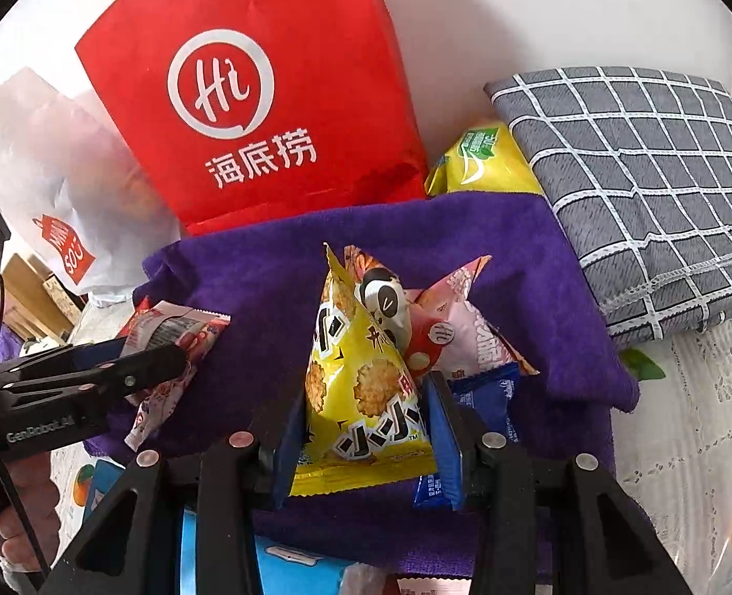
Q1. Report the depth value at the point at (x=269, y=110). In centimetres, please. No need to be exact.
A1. That's 18 centimetres.

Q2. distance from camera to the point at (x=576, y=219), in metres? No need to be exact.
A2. About 0.15 metres.

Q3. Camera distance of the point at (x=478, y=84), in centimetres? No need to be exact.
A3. Its depth is about 24 centimetres.

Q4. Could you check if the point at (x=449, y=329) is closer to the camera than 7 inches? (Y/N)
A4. Y.

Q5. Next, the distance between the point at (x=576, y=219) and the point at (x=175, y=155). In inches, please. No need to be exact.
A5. Around 11 inches.

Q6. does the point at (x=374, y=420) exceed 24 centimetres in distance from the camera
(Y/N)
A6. N.

